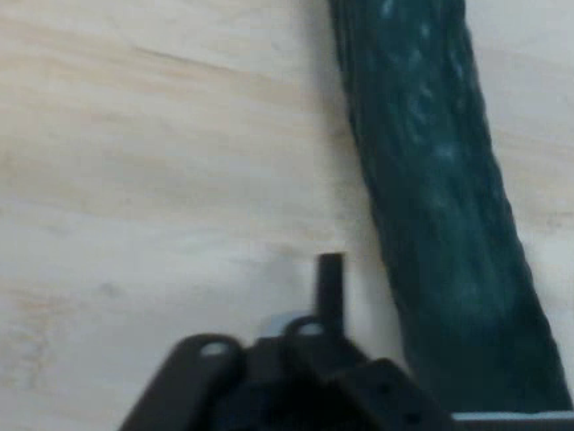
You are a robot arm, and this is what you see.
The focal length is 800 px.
Point (x=344, y=79) closer than 13 centimetres to the lens? Nope
The cucumber at (x=441, y=173) vs the board at (x=111, y=119): is the first one farther from the camera? Nope
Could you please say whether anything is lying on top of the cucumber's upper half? No, nothing is lying on it.
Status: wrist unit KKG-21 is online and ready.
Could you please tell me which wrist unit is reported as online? KKG-21
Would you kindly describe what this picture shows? A dark green cucumber lies on a pale wooden surface, with part of a black gripper blurred at the bottom of the view.
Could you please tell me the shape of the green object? It is long and roughly cylindrical.
